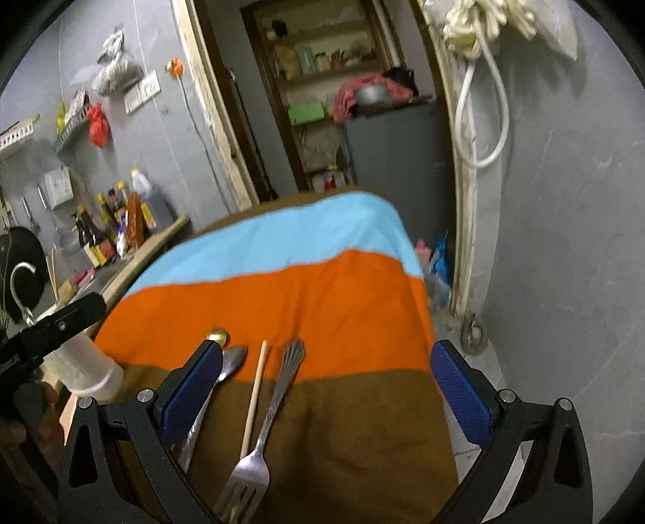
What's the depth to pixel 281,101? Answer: about 154.1 cm
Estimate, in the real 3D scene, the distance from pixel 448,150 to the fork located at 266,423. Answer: about 86.0 cm
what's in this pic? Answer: A gripper with its jaws open over cutlery and a thin stick on a blue, orange and brown cloth, in a cramped grey-walled kitchen with bottles on the left and a doorway behind.
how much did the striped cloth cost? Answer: can't tell from the photo
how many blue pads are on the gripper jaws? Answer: two
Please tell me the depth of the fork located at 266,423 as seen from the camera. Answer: about 15.2 cm
